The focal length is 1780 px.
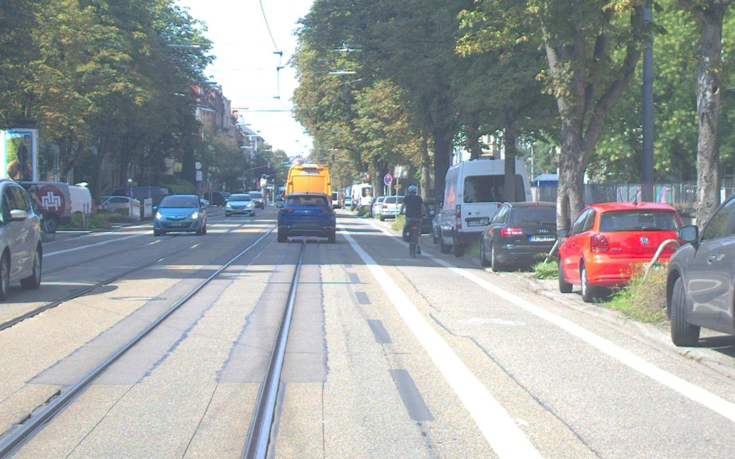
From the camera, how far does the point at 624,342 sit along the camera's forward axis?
728 inches

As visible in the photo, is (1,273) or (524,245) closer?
(1,273)

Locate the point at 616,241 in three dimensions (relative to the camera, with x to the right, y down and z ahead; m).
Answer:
(3.59, 0.17, 25.62)

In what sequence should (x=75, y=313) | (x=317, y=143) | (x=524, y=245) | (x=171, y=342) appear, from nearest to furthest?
(x=171, y=342) < (x=75, y=313) < (x=524, y=245) < (x=317, y=143)

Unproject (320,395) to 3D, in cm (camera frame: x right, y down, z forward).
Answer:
(-34, 119, 1279)

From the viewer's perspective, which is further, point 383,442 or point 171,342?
point 171,342

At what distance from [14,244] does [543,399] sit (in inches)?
492

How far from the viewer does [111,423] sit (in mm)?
11293

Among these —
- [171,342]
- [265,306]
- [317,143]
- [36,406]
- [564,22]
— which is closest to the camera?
[36,406]

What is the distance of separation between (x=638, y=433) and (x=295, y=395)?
275 cm

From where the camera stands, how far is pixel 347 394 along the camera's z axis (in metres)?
13.0

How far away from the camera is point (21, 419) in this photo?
11.5 m

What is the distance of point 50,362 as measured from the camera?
15101 mm

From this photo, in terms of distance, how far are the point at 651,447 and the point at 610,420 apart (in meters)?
1.37

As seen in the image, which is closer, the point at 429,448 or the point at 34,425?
the point at 429,448

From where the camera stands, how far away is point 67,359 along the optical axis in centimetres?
1527

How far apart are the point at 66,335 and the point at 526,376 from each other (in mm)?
5238

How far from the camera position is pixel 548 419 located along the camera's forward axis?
1185cm

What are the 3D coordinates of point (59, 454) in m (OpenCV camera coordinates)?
(-1.75, 1.26, 10.10)

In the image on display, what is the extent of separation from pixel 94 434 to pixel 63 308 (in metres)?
11.1

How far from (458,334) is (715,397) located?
5.11m

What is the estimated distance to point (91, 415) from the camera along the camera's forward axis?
38.2 ft

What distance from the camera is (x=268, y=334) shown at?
18.0 metres
